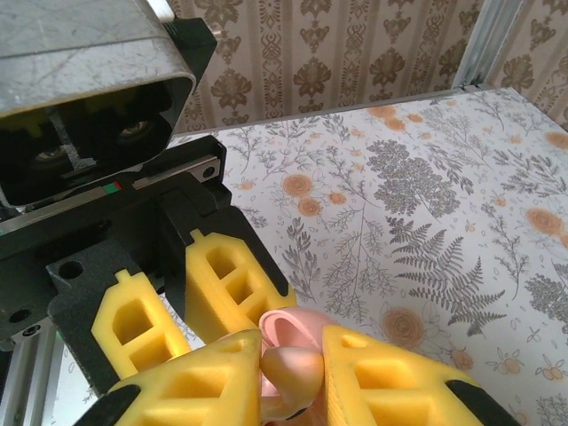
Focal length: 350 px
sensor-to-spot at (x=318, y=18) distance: 529 millimeters.
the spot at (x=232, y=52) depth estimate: 535 millimeters.
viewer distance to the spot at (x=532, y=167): 479 millimeters.
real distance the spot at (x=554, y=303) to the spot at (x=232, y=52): 528 millimeters.
